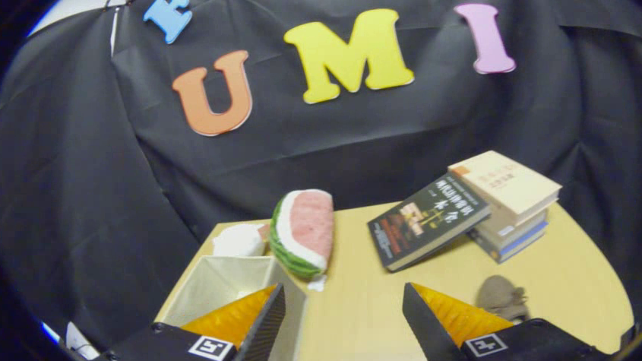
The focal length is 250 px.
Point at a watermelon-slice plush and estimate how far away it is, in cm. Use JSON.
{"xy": [300, 230], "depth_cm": 52.9}
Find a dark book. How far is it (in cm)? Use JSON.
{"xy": [442, 211], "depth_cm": 51.1}
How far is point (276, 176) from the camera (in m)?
0.847
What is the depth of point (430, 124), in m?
0.735
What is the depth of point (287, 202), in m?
0.601
